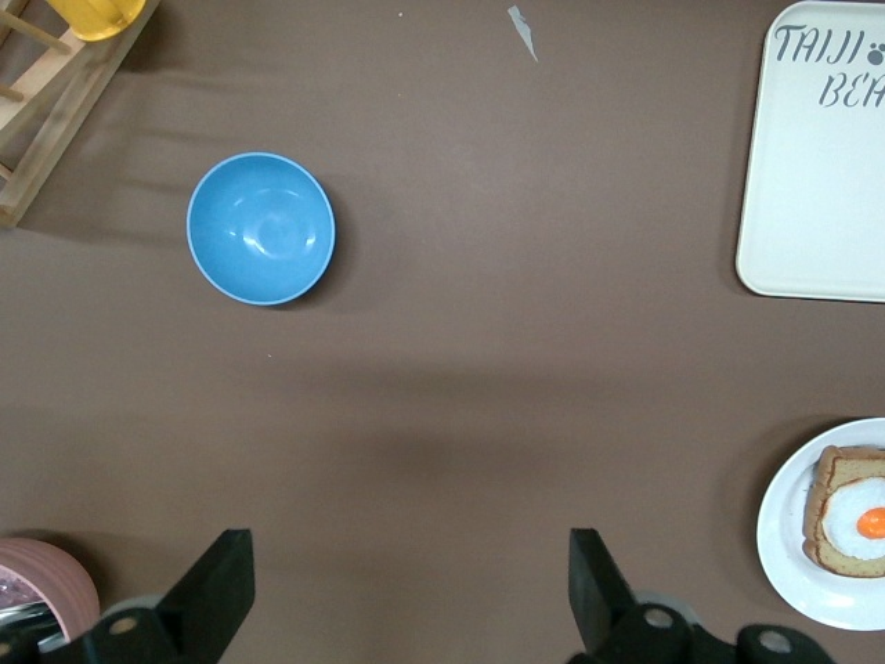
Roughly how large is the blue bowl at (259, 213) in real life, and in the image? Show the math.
Physical size ≈ 13.6 cm
Opposite edges: (261, 152), (261, 305)
Size in the image = 305 − 152 = 153 px
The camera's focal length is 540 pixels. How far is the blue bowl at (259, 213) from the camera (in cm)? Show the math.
Distance = focal length × physical size ÷ size in the image = 540 × 13.6 ÷ 153 = 48.0 cm
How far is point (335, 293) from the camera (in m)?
0.533
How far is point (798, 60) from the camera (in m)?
0.491
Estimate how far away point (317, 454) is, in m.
0.556
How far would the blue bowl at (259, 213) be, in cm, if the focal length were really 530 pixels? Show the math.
Distance = focal length × physical size ÷ size in the image = 530 × 13.6 ÷ 153 = 47.1 cm
